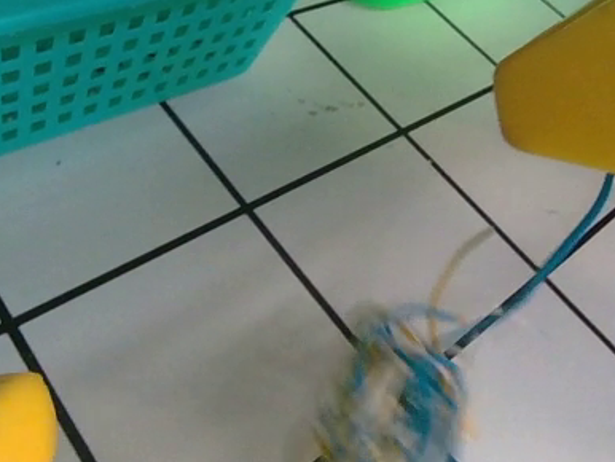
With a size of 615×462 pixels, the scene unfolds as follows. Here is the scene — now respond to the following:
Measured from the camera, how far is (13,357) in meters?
0.22

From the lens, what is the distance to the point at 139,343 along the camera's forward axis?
0.23m

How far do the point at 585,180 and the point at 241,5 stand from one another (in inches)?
8.35

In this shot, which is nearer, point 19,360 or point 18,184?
point 19,360

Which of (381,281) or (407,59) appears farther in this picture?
(407,59)

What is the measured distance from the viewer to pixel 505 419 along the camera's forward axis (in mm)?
249

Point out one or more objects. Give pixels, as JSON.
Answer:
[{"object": "cables", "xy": [395, 429]}]

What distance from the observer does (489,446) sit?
0.791 feet

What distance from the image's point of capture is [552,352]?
271 mm

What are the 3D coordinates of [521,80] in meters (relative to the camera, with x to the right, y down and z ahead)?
(0.037, -0.026, 0.104)

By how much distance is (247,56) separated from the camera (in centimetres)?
29.4

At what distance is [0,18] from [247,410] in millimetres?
146

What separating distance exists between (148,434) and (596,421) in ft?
0.58

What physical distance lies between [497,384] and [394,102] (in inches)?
6.18

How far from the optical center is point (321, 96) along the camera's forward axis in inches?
12.78

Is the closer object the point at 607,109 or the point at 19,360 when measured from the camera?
the point at 607,109

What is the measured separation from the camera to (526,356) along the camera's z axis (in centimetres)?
26.7

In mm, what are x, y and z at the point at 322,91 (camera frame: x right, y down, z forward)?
(8, -73, 327)
